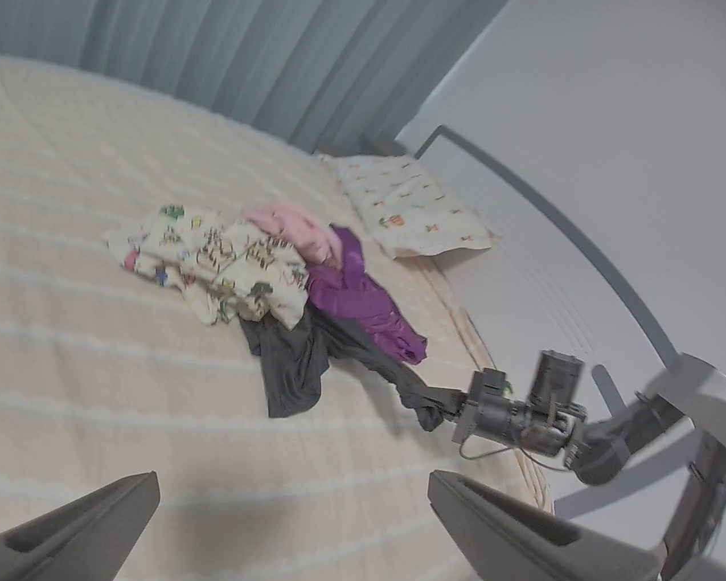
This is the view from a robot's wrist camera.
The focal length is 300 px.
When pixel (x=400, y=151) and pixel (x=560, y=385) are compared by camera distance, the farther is pixel (x=400, y=151).
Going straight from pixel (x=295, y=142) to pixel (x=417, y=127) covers 65.1 cm.
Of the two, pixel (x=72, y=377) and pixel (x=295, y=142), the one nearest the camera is pixel (x=72, y=377).
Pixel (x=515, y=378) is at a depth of 79.4 cm.
